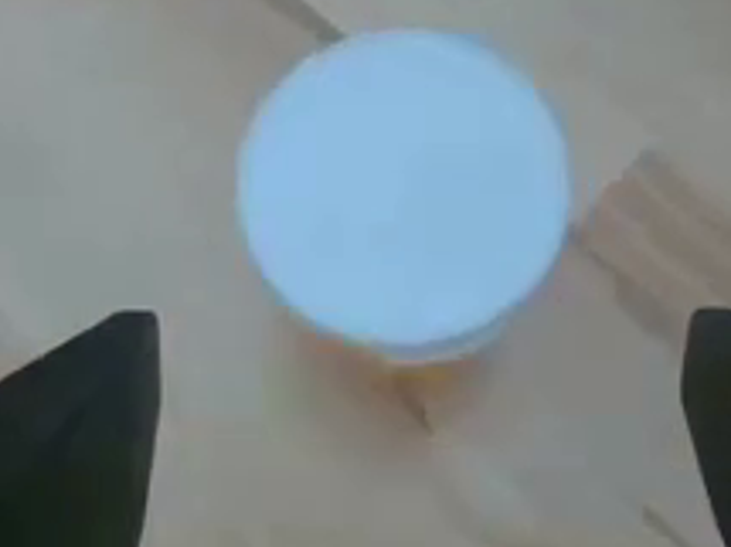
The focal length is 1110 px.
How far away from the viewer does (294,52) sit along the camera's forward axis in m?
0.226

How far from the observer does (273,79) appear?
0.737 ft

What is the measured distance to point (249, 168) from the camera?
0.151 meters

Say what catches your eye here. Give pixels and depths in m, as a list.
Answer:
- white cap (402, 191): 0.148 m

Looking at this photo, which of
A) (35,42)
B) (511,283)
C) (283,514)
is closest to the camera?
(511,283)

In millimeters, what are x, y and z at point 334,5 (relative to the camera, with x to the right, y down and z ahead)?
(-7, -57, 228)

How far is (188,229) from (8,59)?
0.184ft

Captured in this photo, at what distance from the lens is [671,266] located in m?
0.213

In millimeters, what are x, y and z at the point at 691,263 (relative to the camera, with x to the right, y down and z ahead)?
(62, -2, 213)

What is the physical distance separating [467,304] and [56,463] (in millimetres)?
76

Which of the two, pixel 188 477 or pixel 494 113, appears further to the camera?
pixel 188 477

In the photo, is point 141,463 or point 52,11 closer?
point 141,463

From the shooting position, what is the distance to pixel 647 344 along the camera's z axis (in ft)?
0.687

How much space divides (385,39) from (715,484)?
0.078 metres

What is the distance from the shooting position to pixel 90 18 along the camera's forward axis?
0.752 ft

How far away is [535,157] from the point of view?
0.483ft

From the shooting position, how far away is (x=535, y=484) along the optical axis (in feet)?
0.670
